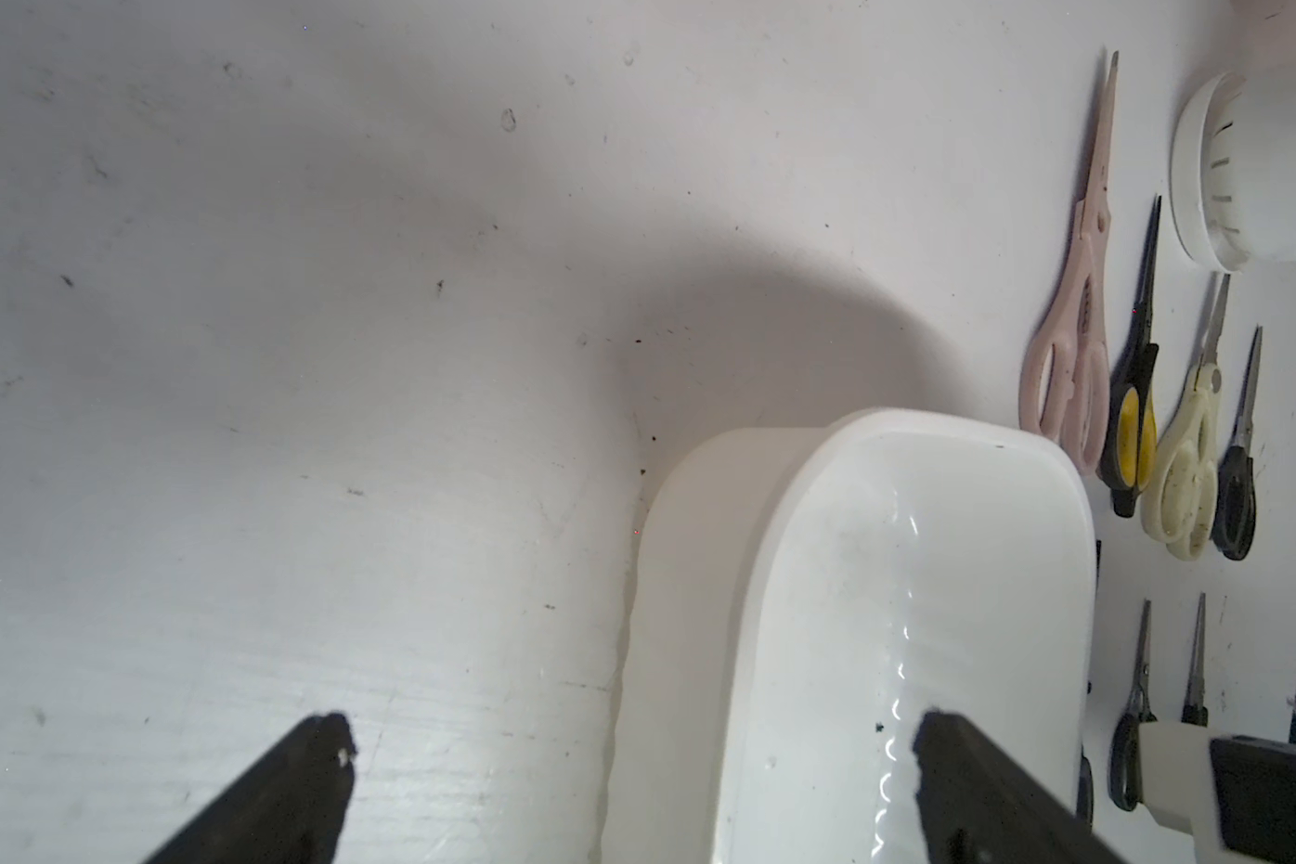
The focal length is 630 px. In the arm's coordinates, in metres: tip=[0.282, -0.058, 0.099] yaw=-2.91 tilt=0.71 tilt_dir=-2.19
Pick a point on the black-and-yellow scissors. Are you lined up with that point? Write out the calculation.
Black-and-yellow scissors: pixel (1132, 438)
Spot straight below the gripper: (459, 579)
Offset right in the picture ≈ 0.375 m
Offset up in the picture ≈ 0.014 m
Picture right, in the arm's axes = (cos(yaw), sin(yaw)) = (cos(-2.91), sin(-2.91)) = (-0.973, -0.230)
Picture up, in the arm's axes = (-sin(yaw), cos(yaw)) = (0.230, -0.973)
Move = offset right × picture right + offset up × picture up = 0.375 × (-0.973, -0.230) + 0.014 × (0.230, -0.973) = (-0.362, -0.100) m
Target = tip + move = (0.282, -0.058) + (-0.362, -0.100) = (-0.080, -0.158) m
Length of the move = √((-0.362)² + (-0.100)²) = 0.376 m
Lined up (within 0.02 m)? 0.376 ≥ 0.02, so no
